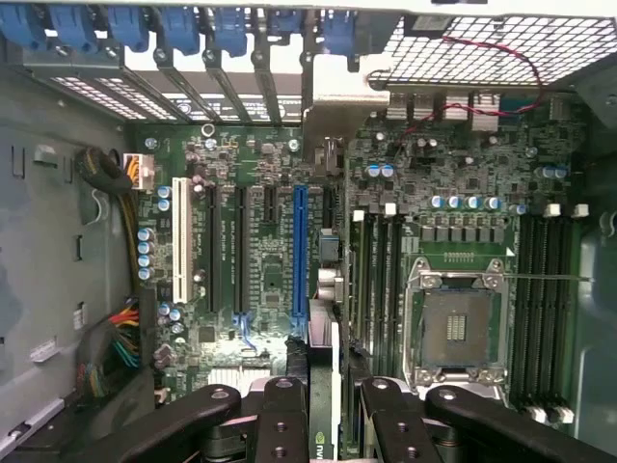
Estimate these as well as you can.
I need to know: is the processor socket near (458, 323) nearer the camera than the spot at (45, 139) is?
No.

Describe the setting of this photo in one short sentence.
It is the inside of an open metal computer case.

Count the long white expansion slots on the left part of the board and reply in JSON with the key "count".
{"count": 1}

What is the distance between the motherboard near (261, 193) and the processor socket near (458, 323), measured point to point, in inches? Just the number.
6.7

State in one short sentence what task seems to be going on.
A gripper seems to be installing or removing a graphics card in a computer.

Please report the distance between the lens and the motherboard near (261, 193). In inches, please. Just the number.
10.6

